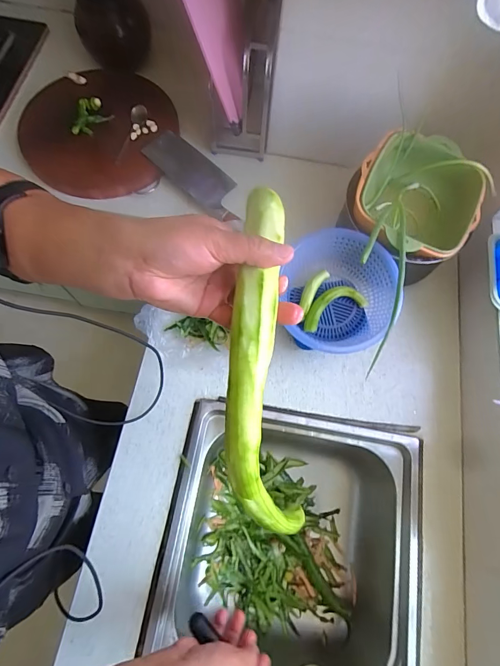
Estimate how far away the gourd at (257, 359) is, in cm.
31.4
